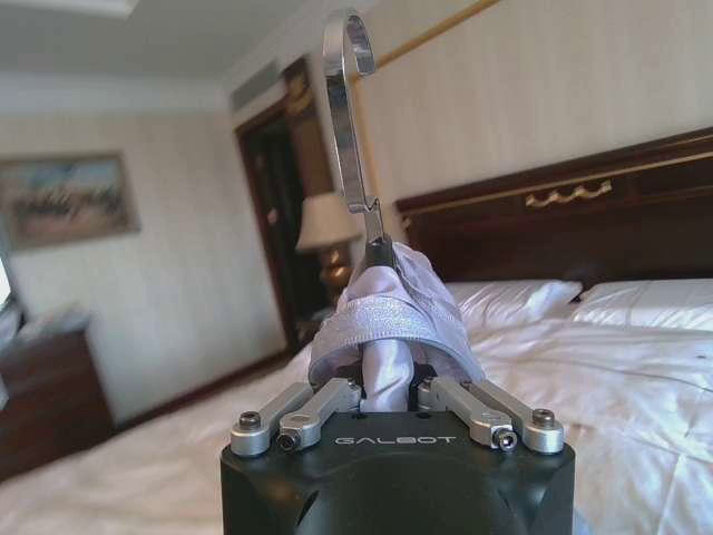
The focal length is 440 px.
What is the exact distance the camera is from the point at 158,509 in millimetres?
1013

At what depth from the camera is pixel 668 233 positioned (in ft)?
5.528

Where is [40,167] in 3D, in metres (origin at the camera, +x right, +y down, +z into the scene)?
(-2.164, -0.715, 2.953)

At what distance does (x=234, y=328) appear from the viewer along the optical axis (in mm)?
3859

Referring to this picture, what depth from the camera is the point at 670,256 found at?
170.3 cm

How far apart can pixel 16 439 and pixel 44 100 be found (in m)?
2.204

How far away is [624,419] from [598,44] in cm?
153.7

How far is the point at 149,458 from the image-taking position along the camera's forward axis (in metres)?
1.279

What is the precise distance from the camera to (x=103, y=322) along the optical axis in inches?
124.96

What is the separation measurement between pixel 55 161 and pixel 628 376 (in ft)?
11.582

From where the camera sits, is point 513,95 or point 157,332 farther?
point 157,332

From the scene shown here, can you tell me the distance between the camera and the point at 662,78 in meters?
1.626

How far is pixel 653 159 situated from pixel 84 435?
3.285 metres

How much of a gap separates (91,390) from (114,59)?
2.198 meters

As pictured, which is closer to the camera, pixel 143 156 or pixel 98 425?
pixel 98 425

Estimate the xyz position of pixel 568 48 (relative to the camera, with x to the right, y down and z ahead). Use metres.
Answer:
(0.878, -0.940, 1.822)

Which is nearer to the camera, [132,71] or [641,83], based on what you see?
[641,83]

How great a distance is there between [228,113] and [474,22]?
247.5 cm

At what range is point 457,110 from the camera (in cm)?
226.3

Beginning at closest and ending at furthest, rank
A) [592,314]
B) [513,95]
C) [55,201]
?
1. [592,314]
2. [513,95]
3. [55,201]

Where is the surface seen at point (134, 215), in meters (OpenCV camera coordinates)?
(-1.719, -0.438, 3.337)

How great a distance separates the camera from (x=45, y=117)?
2.990m

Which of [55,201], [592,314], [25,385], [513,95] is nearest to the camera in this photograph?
[592,314]
